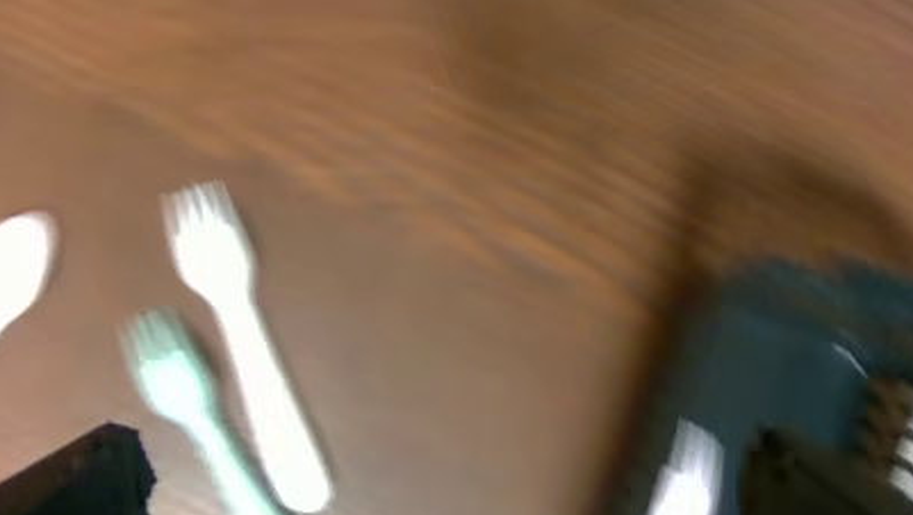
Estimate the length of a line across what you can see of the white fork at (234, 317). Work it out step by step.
Real span ≈ 15.8 cm
Opposite edges: (190, 190), (301, 510)
Apparent span = √((301 - 190)² + (510 - 190)²) = 339 px
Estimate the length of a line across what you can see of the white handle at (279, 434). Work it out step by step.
Real span ≈ 10.3 cm
Opposite edges: (224, 306), (313, 510)
Apparent span = √((313 - 224)² + (510 - 306)²) = 223 px
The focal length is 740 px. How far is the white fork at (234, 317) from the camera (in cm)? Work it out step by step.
Depth = focal length · real span / apparent span = 740 · 15.8 / 339 = 34.5 cm
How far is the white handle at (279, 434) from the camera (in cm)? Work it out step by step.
Depth = focal length · real span / apparent span = 740 · 10.3 / 223 = 34.2 cm
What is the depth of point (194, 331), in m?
0.347
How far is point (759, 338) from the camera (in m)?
0.359
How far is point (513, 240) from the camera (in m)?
0.359
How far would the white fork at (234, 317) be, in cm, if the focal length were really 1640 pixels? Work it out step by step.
Depth = focal length · real span / apparent span = 1640 · 15.8 / 339 = 76.4 cm
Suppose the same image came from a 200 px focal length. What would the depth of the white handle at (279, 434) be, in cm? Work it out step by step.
Depth = focal length · real span / apparent span = 200 · 10.3 / 223 = 9.2 cm
